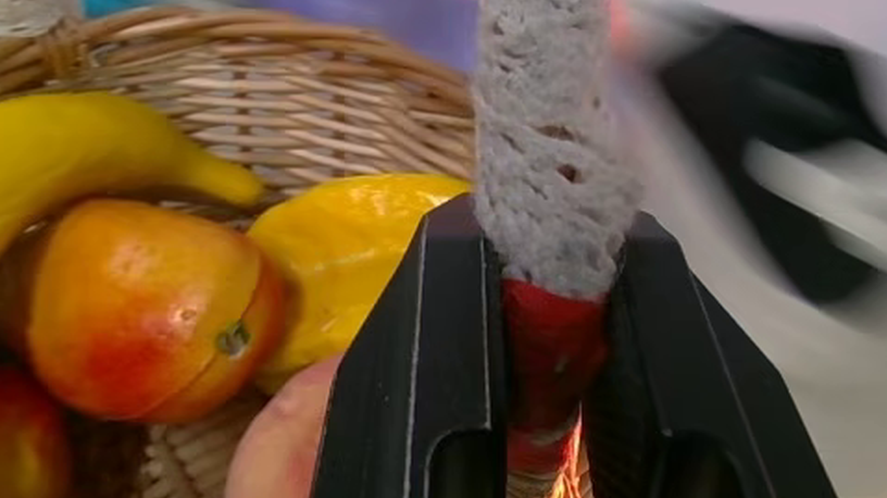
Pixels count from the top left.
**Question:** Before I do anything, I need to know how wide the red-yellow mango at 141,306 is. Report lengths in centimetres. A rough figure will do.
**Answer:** 6cm

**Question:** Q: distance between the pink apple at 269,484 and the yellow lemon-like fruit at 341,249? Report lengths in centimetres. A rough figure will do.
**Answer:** 8cm

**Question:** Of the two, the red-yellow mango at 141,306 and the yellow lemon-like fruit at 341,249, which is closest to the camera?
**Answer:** the red-yellow mango

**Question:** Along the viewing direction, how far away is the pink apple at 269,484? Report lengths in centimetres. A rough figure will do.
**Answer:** 15cm

